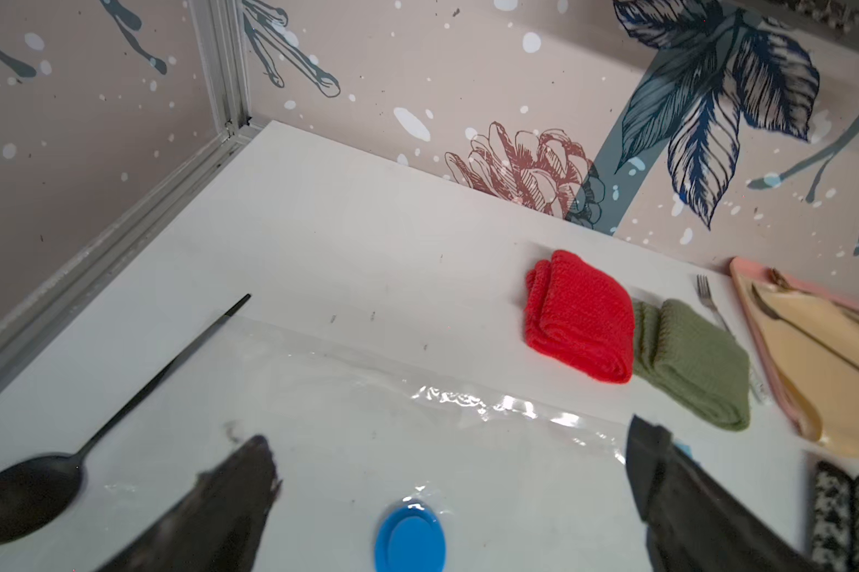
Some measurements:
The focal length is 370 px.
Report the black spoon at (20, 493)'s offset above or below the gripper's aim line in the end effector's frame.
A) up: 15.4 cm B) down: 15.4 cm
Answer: B
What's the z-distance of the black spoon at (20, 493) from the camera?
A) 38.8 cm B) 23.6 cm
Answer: B
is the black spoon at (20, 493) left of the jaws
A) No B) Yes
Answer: B
